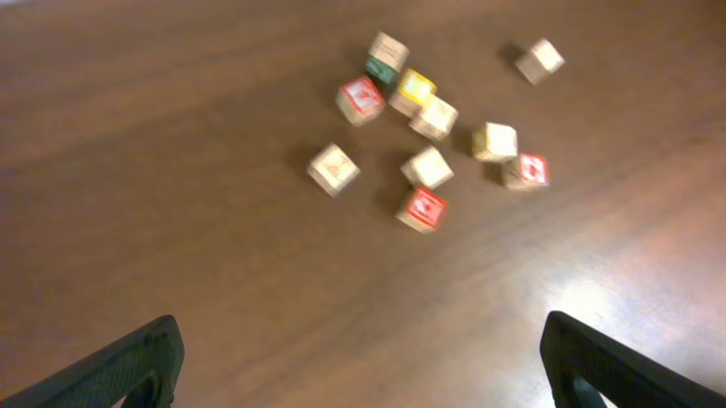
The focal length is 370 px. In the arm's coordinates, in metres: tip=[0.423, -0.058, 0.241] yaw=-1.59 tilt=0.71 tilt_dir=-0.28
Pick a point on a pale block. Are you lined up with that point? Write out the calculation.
Pale block: at (495, 137)
Going straight down, the gripper lands at: (302, 300)
Error right in the picture ≈ 0.187 m
Error up in the picture ≈ 0.164 m
Picture right, in the arm's axes = (cos(yaw), sin(yaw)) = (cos(-1.59), sin(-1.59)) = (-0.019, -1.000)
Picture up, in the arm's axes = (-sin(yaw), cos(yaw)) = (1.000, -0.019)
Move = error right × picture right + error up × picture up = 0.187 × (-0.019, -1.000) + 0.164 × (1.000, -0.019) = (0.160, -0.190) m
New position = tip + move = (0.423, -0.058) + (0.160, -0.190) = (0.583, -0.248) m
Length of the move = √(0.160² + (-0.190)²) = 0.248 m
Lined up (within 0.02 m)? 0.248 ≥ 0.02, so no
